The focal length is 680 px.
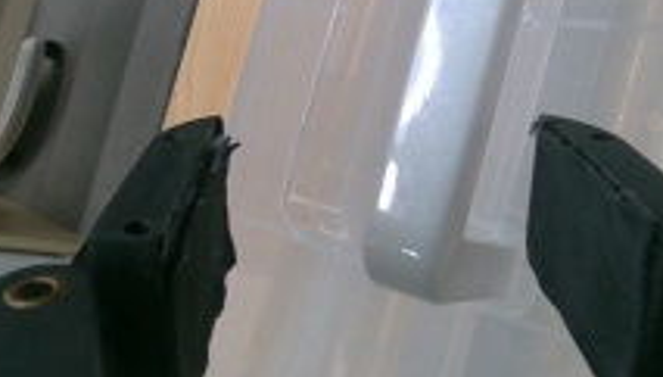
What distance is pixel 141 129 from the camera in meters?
1.58

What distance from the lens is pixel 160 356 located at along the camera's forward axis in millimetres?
79

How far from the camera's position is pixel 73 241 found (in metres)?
1.54

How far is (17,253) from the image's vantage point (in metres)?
1.41

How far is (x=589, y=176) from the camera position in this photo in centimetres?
8.9

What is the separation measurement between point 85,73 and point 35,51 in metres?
0.19

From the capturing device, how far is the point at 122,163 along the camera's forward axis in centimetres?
160.5

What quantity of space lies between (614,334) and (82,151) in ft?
5.83

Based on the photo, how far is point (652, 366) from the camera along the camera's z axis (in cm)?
7.8

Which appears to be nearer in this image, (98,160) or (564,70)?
(564,70)

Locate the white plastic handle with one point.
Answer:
(462, 98)

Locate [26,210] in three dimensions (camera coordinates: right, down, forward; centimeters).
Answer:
(-82.0, 5.7, 180.0)

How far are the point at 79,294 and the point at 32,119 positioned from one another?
203.9 cm

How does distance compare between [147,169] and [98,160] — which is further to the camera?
[98,160]

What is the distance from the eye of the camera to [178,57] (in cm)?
154.1

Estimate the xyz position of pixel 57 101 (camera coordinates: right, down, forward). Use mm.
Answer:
(-764, -243, 1844)

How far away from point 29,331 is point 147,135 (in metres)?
1.55
